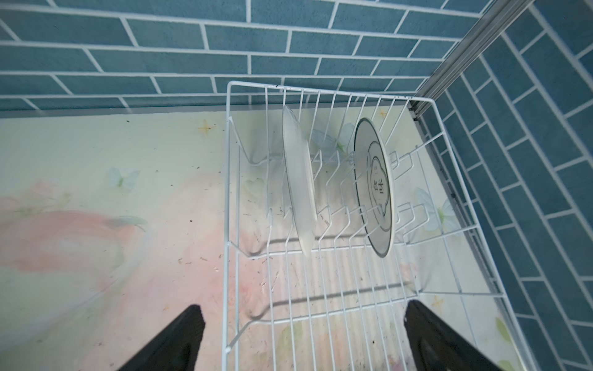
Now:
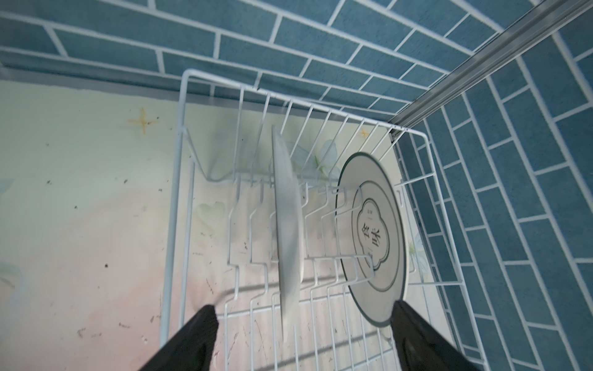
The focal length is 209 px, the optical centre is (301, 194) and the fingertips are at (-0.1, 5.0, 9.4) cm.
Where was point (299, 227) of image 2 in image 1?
[307, 173]
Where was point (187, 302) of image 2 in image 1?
[241, 247]
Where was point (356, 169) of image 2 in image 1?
[363, 135]
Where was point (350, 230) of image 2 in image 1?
[368, 193]
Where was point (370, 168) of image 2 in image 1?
[371, 130]
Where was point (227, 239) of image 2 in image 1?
[267, 204]
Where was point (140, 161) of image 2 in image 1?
[205, 154]
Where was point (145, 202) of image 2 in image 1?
[210, 180]
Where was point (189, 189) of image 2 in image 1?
[238, 169]
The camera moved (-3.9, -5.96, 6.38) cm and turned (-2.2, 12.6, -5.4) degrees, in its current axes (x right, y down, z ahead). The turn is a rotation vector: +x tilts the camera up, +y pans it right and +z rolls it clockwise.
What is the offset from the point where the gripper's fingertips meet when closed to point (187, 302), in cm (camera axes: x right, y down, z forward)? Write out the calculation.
Same point in image 1: (241, 247)
Lens distortion: small
Corrected for the turn = (241, 247) rotated by (2.2, -12.6, 5.4) degrees = (183, 235)
Disparity in y = 235 − 302 = -67 px
Pixels from centre = 235 − 194 = 41 px
Depth = (focal length × move down − pixels from centre × move ahead) ÷ disparity = (209 × (-5.96) − 41 × 6.38) ÷ (-67) = (-1245.64 − 261.58) ÷ (-67) = -1507.22 ÷ (-67) = 22.5 cm
Right of the camera ≈ -12.3 cm
Down from the camera ≈ 10.9 cm
Offset = (right, down, depth) − fingertips = (-12.3, 10.9, 22.5) − (-0.1, 5.0, 9.4) = (-12.2, 5.9, 13.1) cm
Would the fingertips close on that exact spot? no
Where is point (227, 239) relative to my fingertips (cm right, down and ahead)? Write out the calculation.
Same point in image 1: (267, 204)
Lens distortion: small
Corrected for the turn = (267, 204) rotated by (2.2, -12.6, 5.4) degrees = (217, 191)
Disparity in y = 191 − 239 = -48 px
Pixels from centre = 191 − 194 = -3 px
Depth = (focal length × move down − pixels from centre × move ahead) ÷ disparity = (209 × (-5.96) − (-3) × 6.38) ÷ (-48) = (-1245.64 − (-19.14)) ÷ (-48) = -1226.5 ÷ (-48) = 25.6 cm
Right of the camera ≈ -9.0 cm
Down from the camera ≈ 5.2 cm
Offset = (right, down, depth) − fingertips = (-9.0, 5.2, 25.6) − (-0.1, 5.0, 9.4) = (-8.9, 0.2, 16.2) cm
Would the fingertips close on that exact spot? no
